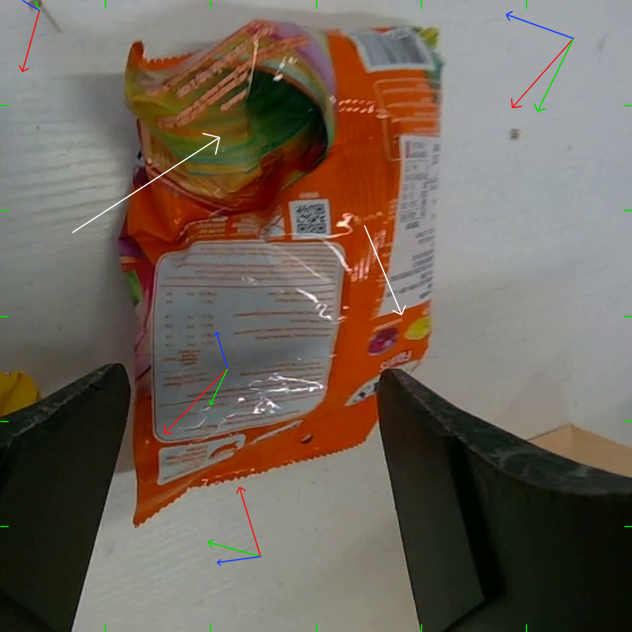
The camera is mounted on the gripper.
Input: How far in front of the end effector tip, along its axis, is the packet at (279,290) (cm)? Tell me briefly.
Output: Roughly 2.8 cm ahead of the tips.
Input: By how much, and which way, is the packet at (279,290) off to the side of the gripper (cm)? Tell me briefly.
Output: 0.8 cm to the right, approximately.
